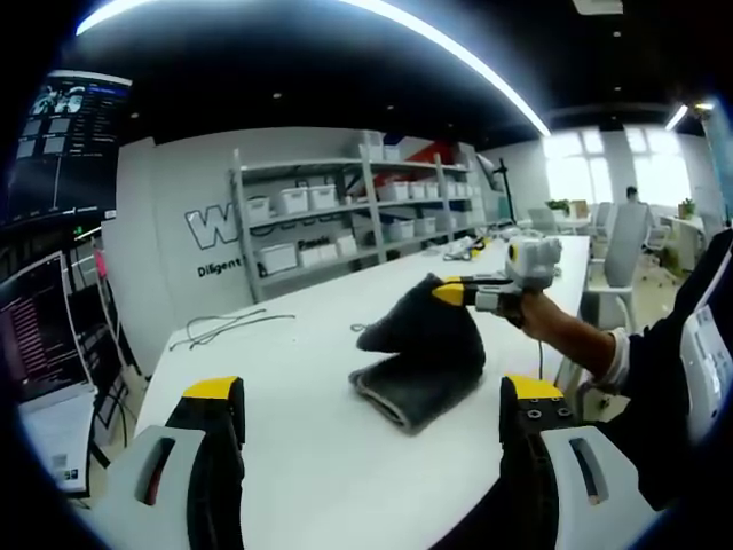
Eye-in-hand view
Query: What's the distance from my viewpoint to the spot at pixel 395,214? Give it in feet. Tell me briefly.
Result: The camera is 13.0 ft from the spot at pixel 395,214.
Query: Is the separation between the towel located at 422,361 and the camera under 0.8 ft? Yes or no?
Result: No
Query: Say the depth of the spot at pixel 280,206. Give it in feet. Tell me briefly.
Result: Somewhere near 7.5 ft.
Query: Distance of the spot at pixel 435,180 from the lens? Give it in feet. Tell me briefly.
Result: I'd estimate 14.1 ft.
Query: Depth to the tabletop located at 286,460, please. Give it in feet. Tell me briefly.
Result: About 0.8 ft.
